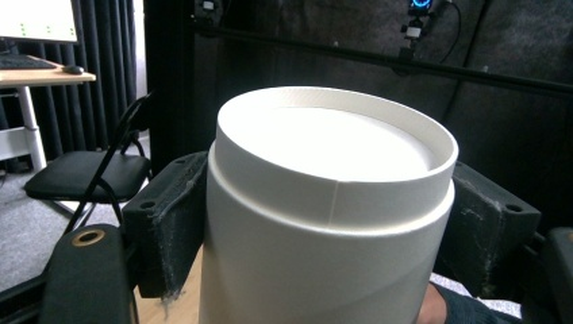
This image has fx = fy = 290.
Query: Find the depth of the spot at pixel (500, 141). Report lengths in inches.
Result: 39.8
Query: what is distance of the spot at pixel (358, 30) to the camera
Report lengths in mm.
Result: 1116
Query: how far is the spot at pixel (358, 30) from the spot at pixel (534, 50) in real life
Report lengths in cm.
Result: 55.9
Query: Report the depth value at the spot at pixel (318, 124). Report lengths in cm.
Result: 9.0
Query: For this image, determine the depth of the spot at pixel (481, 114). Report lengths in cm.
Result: 101.4
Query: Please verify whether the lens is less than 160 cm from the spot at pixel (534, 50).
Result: yes
